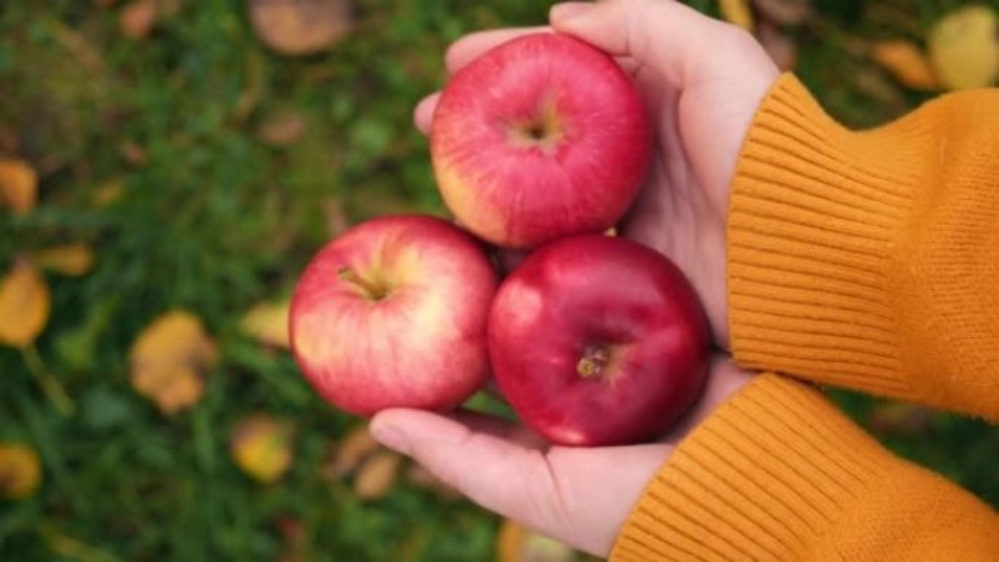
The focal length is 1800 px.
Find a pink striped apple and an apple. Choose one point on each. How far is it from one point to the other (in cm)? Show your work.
Pink striped apple: at (539, 142), depth ≈ 58.7 cm
Apple: at (599, 340), depth ≈ 57.5 cm
Gap in the image plane ≈ 6.7 cm
Depth gap = 58.7 - 57.5 = 1.2 cm
Total distance = √(gap in the image plane² + depth gap²) = √(6.7² + 1.2²) = 6.8 cm
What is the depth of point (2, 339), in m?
0.72
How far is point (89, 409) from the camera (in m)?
0.73
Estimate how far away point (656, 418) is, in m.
0.58
